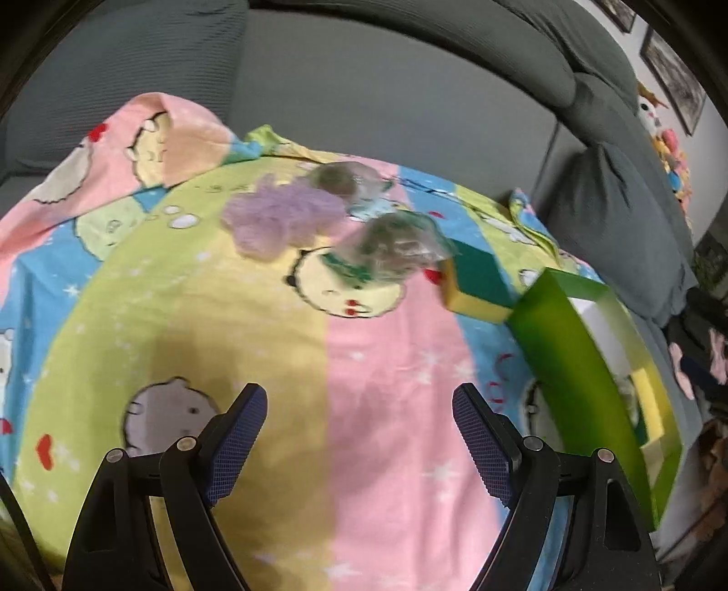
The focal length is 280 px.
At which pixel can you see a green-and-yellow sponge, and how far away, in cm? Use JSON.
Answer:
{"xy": [478, 284], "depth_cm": 25.4}

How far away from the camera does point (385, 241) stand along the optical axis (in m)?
0.234

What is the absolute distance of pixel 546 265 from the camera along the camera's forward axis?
0.421 metres

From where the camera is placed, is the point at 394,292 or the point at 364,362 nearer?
the point at 364,362

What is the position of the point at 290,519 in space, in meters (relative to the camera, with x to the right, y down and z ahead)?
(-0.037, 0.112, 0.116)

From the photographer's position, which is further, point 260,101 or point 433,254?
point 260,101

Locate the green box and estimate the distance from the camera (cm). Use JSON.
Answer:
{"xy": [560, 346], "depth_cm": 20.3}

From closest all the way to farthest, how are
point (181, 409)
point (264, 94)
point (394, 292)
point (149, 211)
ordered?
point (181, 409)
point (394, 292)
point (149, 211)
point (264, 94)

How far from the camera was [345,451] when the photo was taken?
152 mm

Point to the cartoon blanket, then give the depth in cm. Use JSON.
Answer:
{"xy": [387, 478], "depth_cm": 14.5}

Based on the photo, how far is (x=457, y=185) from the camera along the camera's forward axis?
1.735 feet

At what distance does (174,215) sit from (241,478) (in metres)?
0.284

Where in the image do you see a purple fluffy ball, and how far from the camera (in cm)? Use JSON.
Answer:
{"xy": [282, 218], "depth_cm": 22.2}

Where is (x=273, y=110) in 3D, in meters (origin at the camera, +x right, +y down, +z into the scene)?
(-0.171, -0.393, 0.429)

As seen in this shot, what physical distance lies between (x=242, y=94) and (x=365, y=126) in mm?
262

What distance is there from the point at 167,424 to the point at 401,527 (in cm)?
15.0

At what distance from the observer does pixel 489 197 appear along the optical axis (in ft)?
1.814

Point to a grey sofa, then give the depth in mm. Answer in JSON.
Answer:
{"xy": [364, 91], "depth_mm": 424}

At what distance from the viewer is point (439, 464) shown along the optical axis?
0.156m

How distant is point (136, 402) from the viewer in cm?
12.8

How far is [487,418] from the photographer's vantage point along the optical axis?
83 mm

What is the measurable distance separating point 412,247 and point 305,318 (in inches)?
4.26
